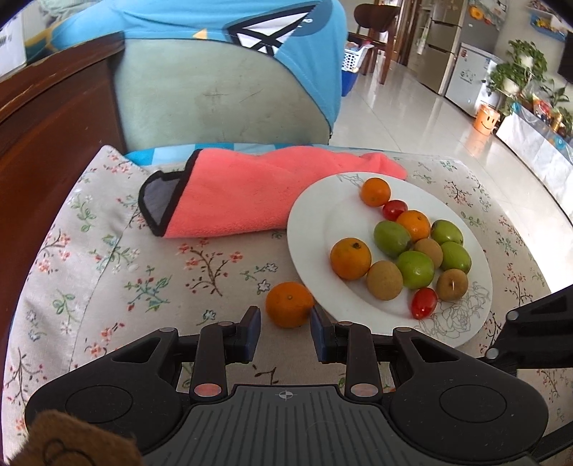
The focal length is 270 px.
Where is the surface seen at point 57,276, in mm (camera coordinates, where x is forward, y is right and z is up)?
(156, -186, -24)

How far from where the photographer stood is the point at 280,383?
153 millimetres

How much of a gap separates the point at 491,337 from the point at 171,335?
248 mm

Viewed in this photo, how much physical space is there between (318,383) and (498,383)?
0.122 metres

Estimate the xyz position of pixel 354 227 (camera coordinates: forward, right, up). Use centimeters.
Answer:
(24.2, 6.2, 1.8)

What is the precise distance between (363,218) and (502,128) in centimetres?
249.9

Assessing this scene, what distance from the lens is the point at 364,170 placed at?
29.4cm

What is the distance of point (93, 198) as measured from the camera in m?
0.215

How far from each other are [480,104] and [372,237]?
8.986ft

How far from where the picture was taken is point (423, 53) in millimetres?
2411

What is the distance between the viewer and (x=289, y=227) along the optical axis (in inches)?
8.60

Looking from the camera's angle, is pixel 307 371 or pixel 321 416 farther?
pixel 307 371

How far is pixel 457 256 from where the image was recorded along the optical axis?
0.662ft

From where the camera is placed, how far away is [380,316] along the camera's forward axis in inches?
7.03

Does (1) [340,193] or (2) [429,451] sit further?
(1) [340,193]

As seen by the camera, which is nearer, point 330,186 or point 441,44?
point 330,186

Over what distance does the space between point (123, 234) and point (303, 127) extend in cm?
27.4

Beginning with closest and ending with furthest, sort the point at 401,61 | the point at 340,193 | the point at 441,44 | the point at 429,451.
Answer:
the point at 429,451, the point at 340,193, the point at 441,44, the point at 401,61

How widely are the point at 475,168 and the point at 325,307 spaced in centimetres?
157.3

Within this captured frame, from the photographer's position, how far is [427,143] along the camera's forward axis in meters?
1.268

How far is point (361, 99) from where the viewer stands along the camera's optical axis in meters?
1.602

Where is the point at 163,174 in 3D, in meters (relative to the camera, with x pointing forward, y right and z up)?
(0.242, -0.124, 0.074)

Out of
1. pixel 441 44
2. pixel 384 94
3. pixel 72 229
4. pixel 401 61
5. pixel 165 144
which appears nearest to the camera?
pixel 72 229
